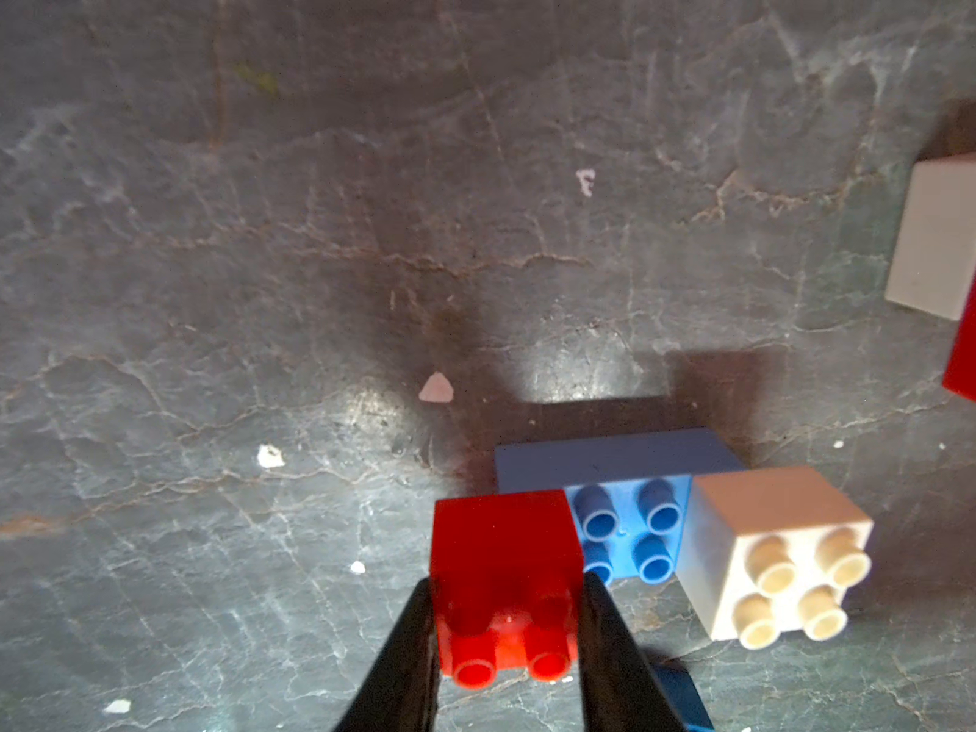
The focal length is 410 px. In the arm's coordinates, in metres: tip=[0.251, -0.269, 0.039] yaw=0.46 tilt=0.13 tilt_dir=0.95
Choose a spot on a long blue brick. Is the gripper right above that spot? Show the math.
Long blue brick: at (622, 526)
Spot straight below the gripper: (508, 598)
Offset right in the picture ≈ 0.031 m
Offset up in the picture ≈ 0.006 m
Picture right, in the arm's axes = (cos(yaw), sin(yaw)) = (cos(0.46), sin(0.46)) = (0.896, 0.444)
Picture up, in the arm's axes = (-sin(yaw), cos(yaw)) = (-0.444, 0.896)
Move = offset right × picture right + offset up × picture up = 0.031 × (0.896, 0.444) + 0.006 × (-0.444, 0.896) = (0.025, 0.019) m
Goal = tip + move = (0.251, -0.269) + (0.025, 0.019) = (0.276, -0.250) m
Length of the move = √(0.025² + 0.019²) = 0.031 m
Lined up (within 0.02 m)? 0.031 ≥ 0.02, so no
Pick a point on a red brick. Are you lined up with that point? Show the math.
Red brick: at (506, 544)
Spot straight below the gripper: (508, 598)
Offset right in the picture ≈ -0.001 m
Offset up in the picture ≈ 0.017 m
Picture right, in the arm's axes = (cos(yaw), sin(yaw)) = (cos(0.46), sin(0.46)) = (0.896, 0.444)
Picture up, in the arm's axes = (-sin(yaw), cos(yaw)) = (-0.444, 0.896)
Move = offset right × picture right + offset up × picture up = -0.001 × (0.896, 0.444) + 0.017 × (-0.444, 0.896) = (-0.008, 0.015) m
Goal = tip + move = (0.251, -0.269) + (-0.008, 0.015) = (0.243, -0.254) m
Length of the move = √((-0.008)² + 0.015²) = 0.017 m
Lined up (within 0.02 m)? 0.017 < 0.02, so yes
